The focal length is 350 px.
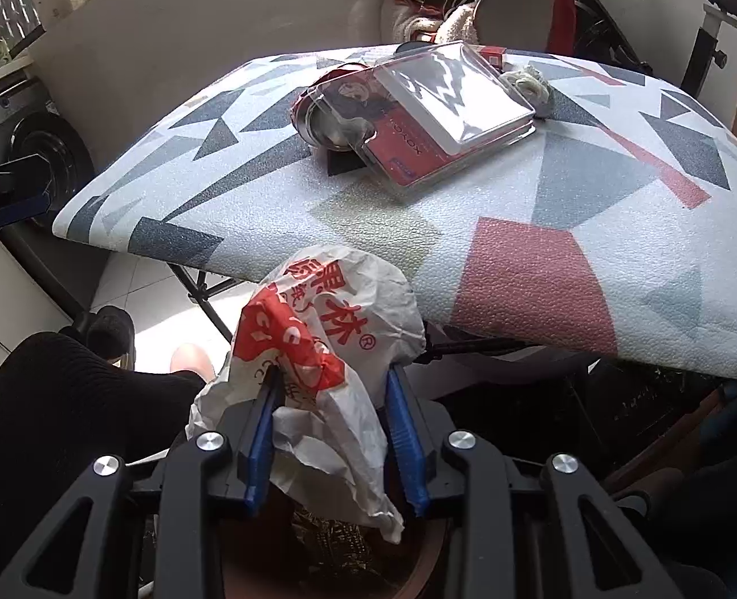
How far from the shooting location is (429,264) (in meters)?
0.176

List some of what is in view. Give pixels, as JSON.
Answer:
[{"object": "washing machine", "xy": [32, 146]}]

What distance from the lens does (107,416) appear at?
0.273 meters

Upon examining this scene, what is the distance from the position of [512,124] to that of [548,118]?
74mm

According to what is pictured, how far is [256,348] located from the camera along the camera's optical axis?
101 mm

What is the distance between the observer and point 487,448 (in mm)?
76

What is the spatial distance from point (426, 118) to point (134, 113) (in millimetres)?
1381

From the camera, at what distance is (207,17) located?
852 millimetres

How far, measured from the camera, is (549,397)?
0.585 metres

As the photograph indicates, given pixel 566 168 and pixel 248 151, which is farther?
pixel 248 151

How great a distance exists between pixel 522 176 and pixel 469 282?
4.01 inches

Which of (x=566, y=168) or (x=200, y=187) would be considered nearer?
(x=566, y=168)

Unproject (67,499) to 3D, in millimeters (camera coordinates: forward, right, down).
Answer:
(45, -63, 45)

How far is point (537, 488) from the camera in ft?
0.215

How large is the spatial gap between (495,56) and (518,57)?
0.104 m

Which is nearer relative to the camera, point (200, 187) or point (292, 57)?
point (200, 187)

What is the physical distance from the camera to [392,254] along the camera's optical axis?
0.603 ft

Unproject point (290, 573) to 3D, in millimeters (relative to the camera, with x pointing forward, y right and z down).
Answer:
(354, -93, 367)
